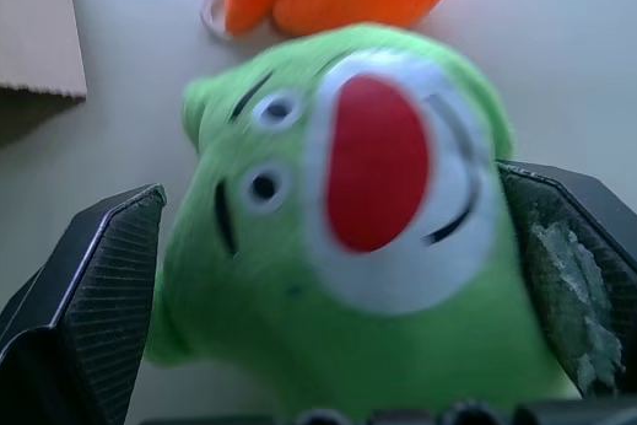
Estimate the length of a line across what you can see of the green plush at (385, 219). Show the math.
True span ~ 6.4 cm
Edge pixels: (172, 234), (507, 211)
Span in the image = sqrt((507 - 172)**2 + (234 - 211)**2) = 336 px
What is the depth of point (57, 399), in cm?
6.2
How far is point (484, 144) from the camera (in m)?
0.094
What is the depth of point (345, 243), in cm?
8.3
